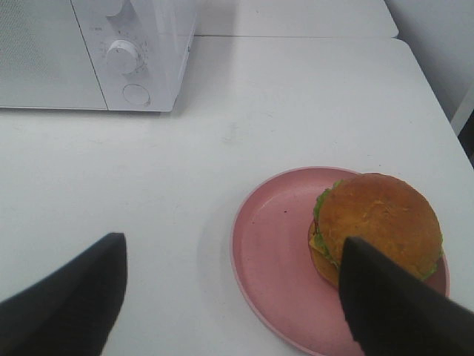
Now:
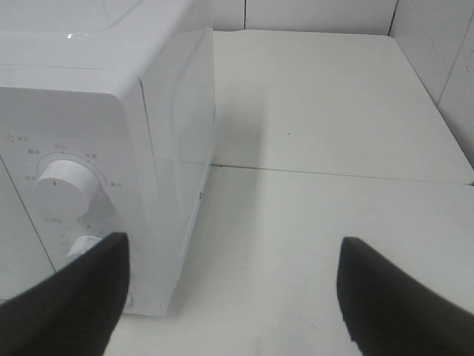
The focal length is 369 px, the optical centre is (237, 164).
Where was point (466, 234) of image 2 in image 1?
[383, 66]
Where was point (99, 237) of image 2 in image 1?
[126, 40]
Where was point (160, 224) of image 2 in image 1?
[163, 36]
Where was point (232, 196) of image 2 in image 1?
[212, 53]
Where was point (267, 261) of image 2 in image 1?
[240, 87]
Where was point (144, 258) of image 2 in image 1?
[156, 57]
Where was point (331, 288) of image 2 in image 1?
[283, 98]
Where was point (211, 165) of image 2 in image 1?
[195, 34]
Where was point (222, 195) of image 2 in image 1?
[205, 52]
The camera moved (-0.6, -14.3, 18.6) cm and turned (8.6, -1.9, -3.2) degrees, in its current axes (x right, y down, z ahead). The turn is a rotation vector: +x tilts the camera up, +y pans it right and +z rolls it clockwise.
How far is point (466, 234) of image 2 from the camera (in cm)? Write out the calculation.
In image 1: (383, 66)
Lens distortion: small
With the camera's turn undone = (383, 66) rotated by (-8.6, 1.9, 3.2) degrees = (397, 131)
Parallax in y = 131 − 234 = -103 px
Pixels from centre = 131 − 164 = -33 px
Depth = (focal length × move down − pixels from centre × move ahead) / parallax = (369 × (-14.3) − (-33) × 18.6) / (-103) = (-5276.7 − (-613.8)) / (-103) = -4662.9 / (-103) = 45.3 cm
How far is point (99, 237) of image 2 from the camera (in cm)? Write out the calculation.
In image 1: (126, 40)
Lens distortion: small
With the camera's turn undone = (126, 40) rotated by (-8.6, 1.9, 3.2) degrees = (148, 95)
Parallax in y = 95 − 237 = -142 px
Pixels from centre = 95 − 164 = -69 px
Depth = (focal length × move down − pixels from centre × move ahead) / parallax = (369 × (-14.3) − (-69) × 18.6) / (-142) = (-5276.7 − (-1283.4)) / (-142) = -3993.3 / (-142) = 28.1 cm
